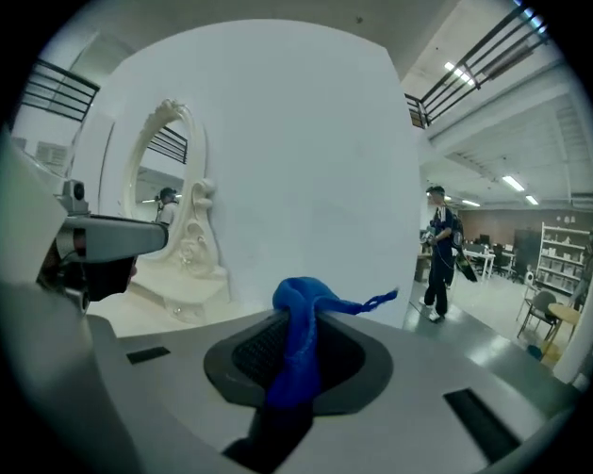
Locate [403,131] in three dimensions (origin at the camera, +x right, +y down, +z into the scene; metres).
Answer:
(0.379, -0.380, 0.360)

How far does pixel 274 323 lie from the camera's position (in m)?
0.081

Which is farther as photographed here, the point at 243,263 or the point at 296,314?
the point at 243,263

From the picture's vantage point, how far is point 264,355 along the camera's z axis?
68 mm

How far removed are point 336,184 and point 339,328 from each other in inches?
15.93

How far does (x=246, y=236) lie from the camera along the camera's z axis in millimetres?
450

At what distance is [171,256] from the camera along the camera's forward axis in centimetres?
44.4

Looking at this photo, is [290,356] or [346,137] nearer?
[290,356]

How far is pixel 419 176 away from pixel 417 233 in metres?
0.198

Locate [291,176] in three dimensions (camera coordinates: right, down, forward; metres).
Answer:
(-0.015, -0.183, 0.412)

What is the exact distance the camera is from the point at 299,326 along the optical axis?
0.307 feet

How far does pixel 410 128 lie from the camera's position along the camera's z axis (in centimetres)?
35.5

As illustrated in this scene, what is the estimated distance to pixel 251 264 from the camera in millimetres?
458

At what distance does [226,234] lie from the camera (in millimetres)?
455

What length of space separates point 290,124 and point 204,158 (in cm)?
31.3

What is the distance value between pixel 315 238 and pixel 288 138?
326 millimetres

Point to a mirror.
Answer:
[170,200]
